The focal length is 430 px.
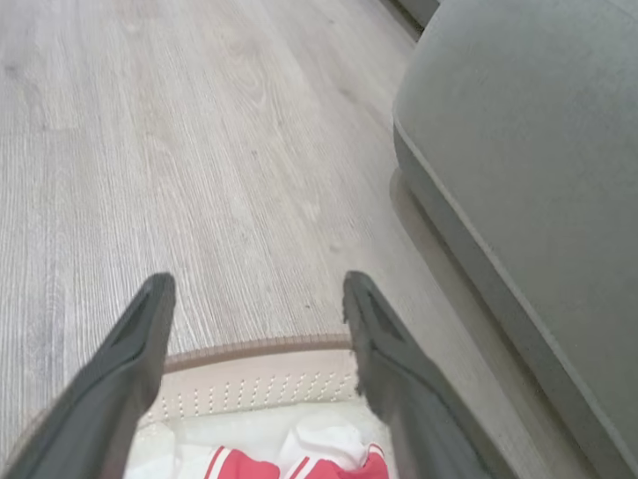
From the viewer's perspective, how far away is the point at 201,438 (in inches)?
13.87

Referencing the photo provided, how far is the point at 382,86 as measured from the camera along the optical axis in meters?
0.810

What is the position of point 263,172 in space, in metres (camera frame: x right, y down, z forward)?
(-0.082, -0.099, 0.622)

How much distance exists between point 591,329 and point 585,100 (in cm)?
18.5

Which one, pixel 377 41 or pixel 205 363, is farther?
pixel 377 41

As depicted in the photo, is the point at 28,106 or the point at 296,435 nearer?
the point at 296,435

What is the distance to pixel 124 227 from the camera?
20.35 inches

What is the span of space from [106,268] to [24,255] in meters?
0.097

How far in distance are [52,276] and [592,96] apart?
549mm

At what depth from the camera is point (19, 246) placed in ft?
1.538

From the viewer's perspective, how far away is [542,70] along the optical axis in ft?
1.246

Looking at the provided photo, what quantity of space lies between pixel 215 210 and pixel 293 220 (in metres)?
0.106

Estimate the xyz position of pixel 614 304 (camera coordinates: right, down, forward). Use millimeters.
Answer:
(229, 50, 355)

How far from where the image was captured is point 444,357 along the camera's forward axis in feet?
1.692

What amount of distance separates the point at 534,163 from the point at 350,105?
420mm

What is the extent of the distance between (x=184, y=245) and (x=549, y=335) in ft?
1.313

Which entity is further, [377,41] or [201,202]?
[377,41]

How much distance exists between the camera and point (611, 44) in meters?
0.341

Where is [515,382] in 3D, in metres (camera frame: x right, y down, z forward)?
(0.224, 0.164, 0.519)

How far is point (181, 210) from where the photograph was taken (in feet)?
1.807

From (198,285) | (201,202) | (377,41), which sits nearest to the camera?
(198,285)

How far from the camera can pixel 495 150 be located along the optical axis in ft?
1.419

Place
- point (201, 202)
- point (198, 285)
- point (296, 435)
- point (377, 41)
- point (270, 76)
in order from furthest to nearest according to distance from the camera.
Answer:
point (377, 41) → point (270, 76) → point (201, 202) → point (198, 285) → point (296, 435)
